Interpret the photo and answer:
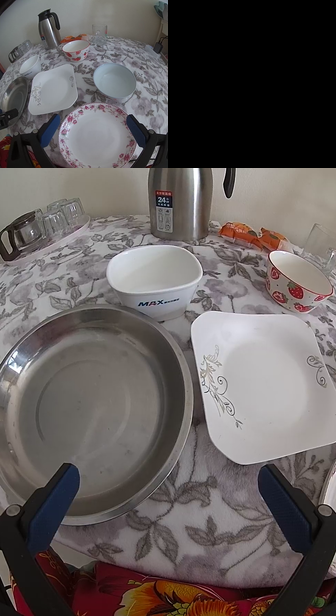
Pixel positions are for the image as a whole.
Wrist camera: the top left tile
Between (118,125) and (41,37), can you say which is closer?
(118,125)

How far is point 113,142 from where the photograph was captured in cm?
14.2

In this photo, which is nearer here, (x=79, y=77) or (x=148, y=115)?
(x=148, y=115)

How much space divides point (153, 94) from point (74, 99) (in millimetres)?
259

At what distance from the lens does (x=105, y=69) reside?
0.226 meters

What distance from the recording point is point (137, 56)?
1.034 feet

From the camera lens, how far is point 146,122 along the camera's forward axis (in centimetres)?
15.1

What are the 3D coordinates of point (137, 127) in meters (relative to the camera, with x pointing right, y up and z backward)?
(0.057, -0.048, -0.063)

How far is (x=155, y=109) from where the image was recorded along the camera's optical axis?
16.3 centimetres

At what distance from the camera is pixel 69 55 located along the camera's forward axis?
0.288m

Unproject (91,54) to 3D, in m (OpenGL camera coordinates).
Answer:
(0.032, 0.136, -0.347)

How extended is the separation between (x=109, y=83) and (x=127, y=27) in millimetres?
517

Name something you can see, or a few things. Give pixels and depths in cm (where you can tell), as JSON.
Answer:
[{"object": "steel thermos jug", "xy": [48, 29], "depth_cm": 35.7}, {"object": "strawberry bowl", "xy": [76, 51], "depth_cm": 26.9}, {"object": "round table", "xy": [149, 80], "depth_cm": 22.9}, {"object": "flower-rimmed plate", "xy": [97, 134], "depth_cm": 16.1}, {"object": "charger", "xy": [158, 47]}, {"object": "glass mug", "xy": [99, 33]}]

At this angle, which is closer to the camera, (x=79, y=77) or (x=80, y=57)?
(x=79, y=77)

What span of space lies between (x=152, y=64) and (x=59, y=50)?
499mm

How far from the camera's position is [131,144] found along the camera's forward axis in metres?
0.119

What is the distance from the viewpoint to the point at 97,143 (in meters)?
0.148

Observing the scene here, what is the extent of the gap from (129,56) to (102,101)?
0.866 ft
